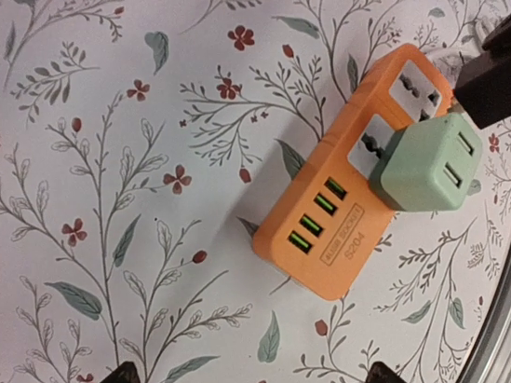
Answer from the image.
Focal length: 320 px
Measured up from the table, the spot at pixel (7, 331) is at 0 millimeters.
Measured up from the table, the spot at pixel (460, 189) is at 76 millimeters.
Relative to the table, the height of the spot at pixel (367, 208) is 31 millimeters.
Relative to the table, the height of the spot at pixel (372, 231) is 31 millimeters.
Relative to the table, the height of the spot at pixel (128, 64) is 0 millimeters.
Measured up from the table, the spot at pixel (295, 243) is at 31 millimeters.
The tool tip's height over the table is 77 millimeters.
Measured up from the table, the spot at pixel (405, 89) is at 32 millimeters.
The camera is 167 millimeters above the table.
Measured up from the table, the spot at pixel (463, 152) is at 76 millimeters.
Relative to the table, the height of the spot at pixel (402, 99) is 32 millimeters.
